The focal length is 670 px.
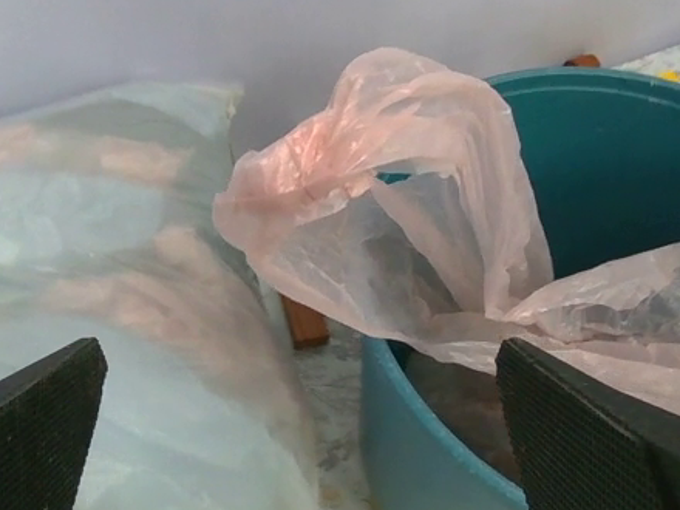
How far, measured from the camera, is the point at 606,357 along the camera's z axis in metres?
0.247

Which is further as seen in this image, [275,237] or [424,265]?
[424,265]

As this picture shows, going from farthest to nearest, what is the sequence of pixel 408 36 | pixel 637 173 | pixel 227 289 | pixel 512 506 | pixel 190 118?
pixel 408 36
pixel 190 118
pixel 637 173
pixel 227 289
pixel 512 506

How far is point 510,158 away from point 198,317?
6.39 inches

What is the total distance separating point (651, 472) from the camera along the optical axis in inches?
3.41

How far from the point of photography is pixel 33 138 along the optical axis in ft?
1.216

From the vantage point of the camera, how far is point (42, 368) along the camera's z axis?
0.401 ft

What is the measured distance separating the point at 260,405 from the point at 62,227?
12.4cm

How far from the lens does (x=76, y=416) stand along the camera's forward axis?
0.131 metres

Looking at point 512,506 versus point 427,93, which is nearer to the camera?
point 427,93

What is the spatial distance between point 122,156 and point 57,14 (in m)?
0.124

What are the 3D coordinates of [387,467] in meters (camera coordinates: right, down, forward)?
(0.024, 0.109, 0.342)

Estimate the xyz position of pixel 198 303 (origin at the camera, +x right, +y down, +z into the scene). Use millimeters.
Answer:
(-67, 23, 313)

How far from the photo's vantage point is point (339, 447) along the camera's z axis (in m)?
0.512

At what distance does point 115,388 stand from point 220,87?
1.122ft

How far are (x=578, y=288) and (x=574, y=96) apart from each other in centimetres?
13.9

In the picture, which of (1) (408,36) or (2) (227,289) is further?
(1) (408,36)

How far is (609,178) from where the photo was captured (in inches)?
15.52

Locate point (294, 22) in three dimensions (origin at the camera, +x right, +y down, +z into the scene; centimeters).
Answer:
(-3.6, -18.3, 52.4)

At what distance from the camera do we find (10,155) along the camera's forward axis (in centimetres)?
34.9

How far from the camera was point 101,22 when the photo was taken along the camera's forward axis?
442 millimetres

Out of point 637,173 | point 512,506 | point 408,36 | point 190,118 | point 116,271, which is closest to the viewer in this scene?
point 512,506

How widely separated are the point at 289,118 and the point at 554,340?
0.397 meters
